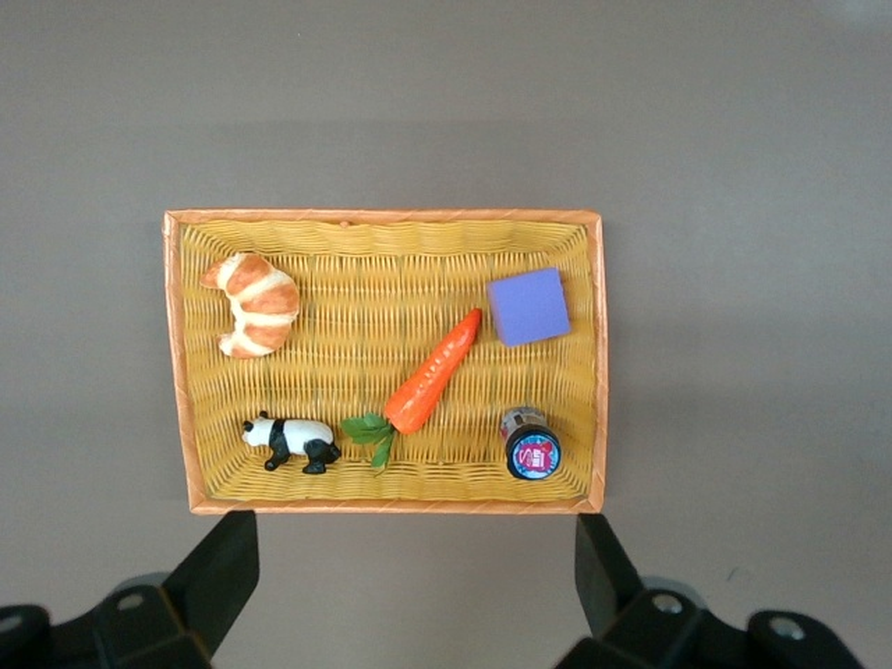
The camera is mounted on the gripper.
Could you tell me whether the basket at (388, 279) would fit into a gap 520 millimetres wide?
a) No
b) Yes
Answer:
b)
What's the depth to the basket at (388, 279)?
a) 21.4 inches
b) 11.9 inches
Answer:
a)
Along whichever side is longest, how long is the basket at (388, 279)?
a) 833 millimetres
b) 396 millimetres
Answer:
b)
